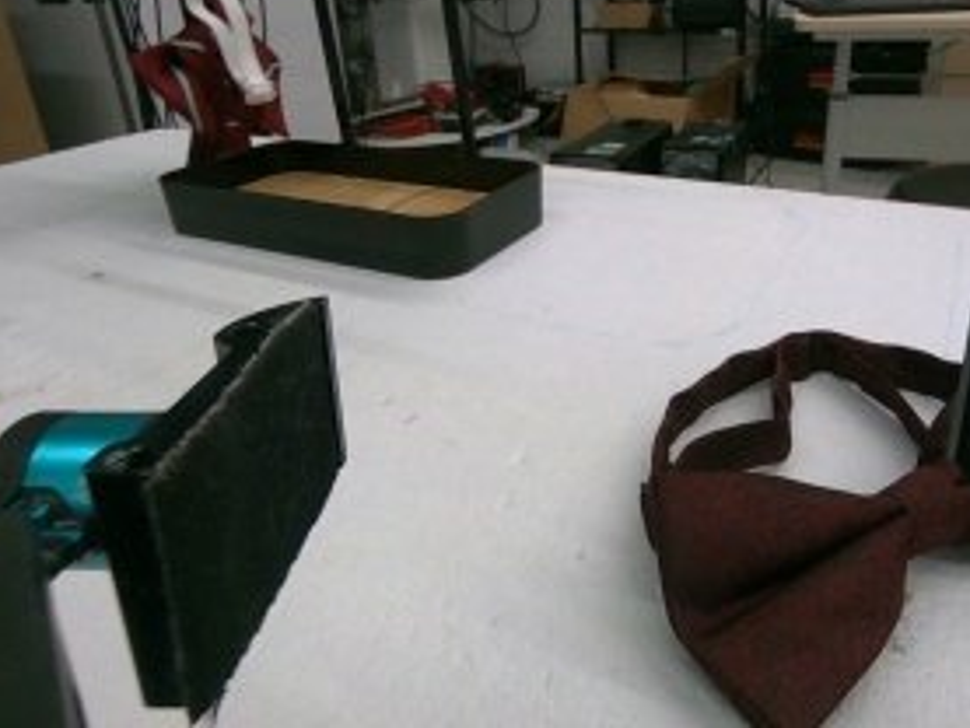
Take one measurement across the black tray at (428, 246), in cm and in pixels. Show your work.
Physical span ≈ 20.3 cm
Opposite edges: (165, 200), (539, 218)
Apparent span = √((539 − 165)² + (218 − 200)²) = 374 px
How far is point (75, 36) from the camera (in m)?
2.043
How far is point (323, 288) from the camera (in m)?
0.339
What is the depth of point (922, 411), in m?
0.235
